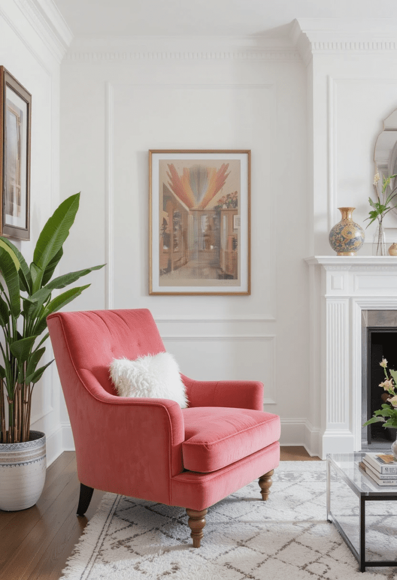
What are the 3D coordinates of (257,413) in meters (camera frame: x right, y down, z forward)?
(0.29, 0.60, 2.57)

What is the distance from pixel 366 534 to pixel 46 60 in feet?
10.8

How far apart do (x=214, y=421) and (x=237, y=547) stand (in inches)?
20.2

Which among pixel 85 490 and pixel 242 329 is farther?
pixel 242 329

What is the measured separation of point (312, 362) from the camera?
12.1 feet

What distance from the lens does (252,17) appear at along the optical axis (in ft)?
11.4

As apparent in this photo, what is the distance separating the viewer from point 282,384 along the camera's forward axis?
377cm

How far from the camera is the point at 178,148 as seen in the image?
3.79 m

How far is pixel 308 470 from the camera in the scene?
3158 millimetres

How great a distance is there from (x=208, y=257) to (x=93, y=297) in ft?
2.86

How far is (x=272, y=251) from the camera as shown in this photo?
3785mm

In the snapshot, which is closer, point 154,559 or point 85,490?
point 154,559

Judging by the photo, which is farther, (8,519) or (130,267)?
(130,267)

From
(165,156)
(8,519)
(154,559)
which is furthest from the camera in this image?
(165,156)

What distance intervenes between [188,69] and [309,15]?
893 millimetres

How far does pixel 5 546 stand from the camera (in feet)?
7.11

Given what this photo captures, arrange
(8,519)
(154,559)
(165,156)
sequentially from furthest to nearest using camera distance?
(165,156) → (8,519) → (154,559)

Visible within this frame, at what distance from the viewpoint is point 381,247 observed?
3.56 m

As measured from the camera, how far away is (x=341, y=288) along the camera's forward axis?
3482 mm

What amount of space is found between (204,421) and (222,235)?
1738 millimetres

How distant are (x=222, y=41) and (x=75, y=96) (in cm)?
112

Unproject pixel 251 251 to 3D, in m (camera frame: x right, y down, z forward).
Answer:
(0.38, -0.28, 3.79)

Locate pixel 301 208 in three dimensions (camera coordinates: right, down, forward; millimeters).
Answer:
(740, -587, 3787)
